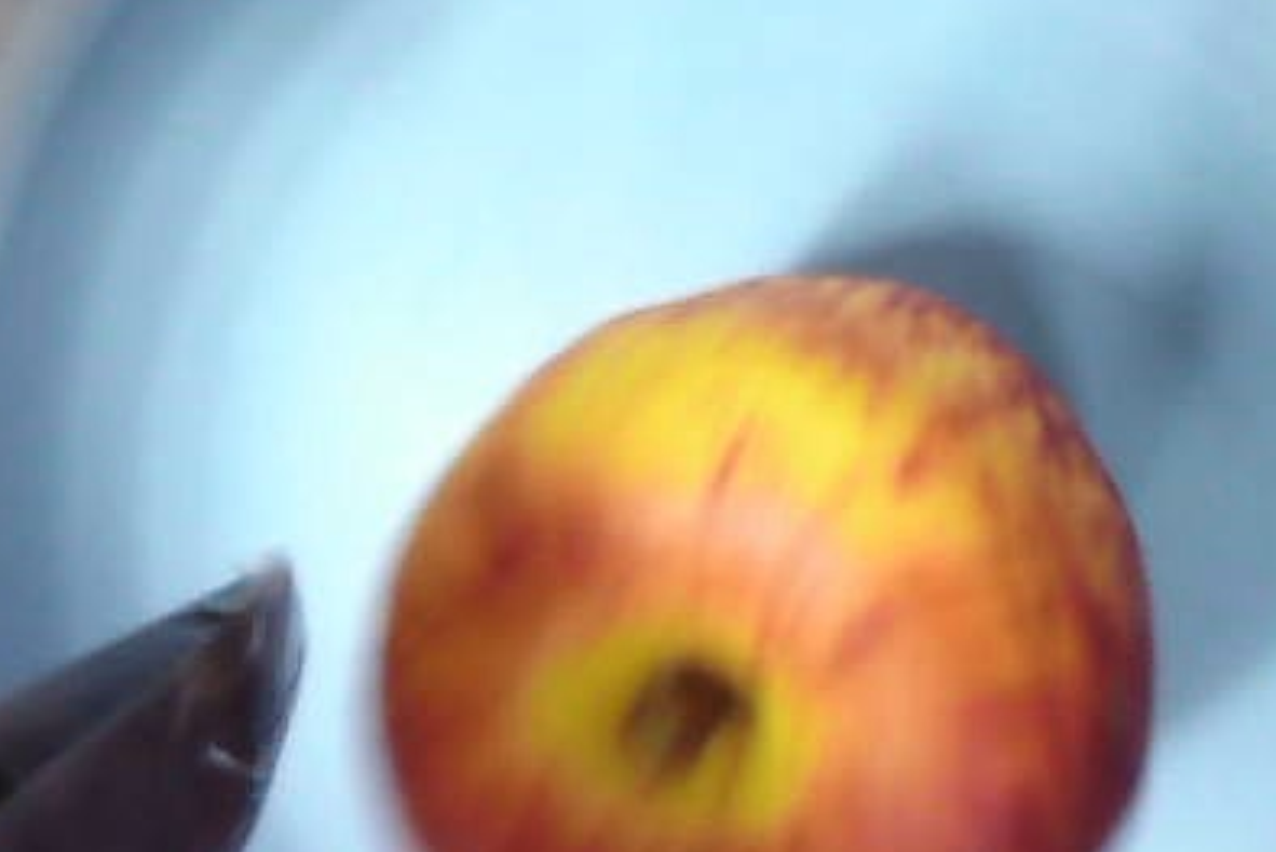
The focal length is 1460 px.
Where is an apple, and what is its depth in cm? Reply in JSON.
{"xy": [765, 659], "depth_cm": 10.5}
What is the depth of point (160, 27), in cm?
16.4
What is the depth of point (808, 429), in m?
0.103
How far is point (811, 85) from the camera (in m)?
0.173
